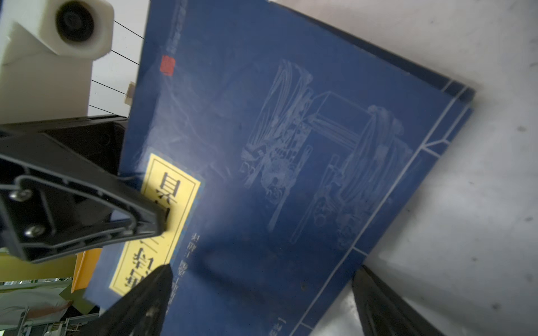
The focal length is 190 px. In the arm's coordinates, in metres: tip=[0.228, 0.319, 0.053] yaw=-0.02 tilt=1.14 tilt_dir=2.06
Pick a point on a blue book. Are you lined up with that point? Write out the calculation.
Blue book: pixel (301, 128)
Going straight down, the gripper lands at: (270, 274)
Error right in the image ~ 0.041 m
Error up in the image ~ 0.054 m
Image right, in the arm's axes = (cos(yaw), sin(yaw)) = (cos(-0.02), sin(-0.02)) = (1.000, -0.020)
Image up, in the arm's axes = (-sin(yaw), cos(yaw)) = (0.020, 1.000)
Move = error right * image right + error up * image up = 0.041 * (1.000, -0.020) + 0.054 * (0.020, 1.000) = (0.042, 0.053) m
Target = tip + move = (0.228, 0.319) + (0.042, 0.053) = (0.270, 0.372) m
Length of the move = sqrt(0.042**2 + 0.053**2) = 0.068 m
Lined up (within 0.02 m)? 0.068 >= 0.02, so no
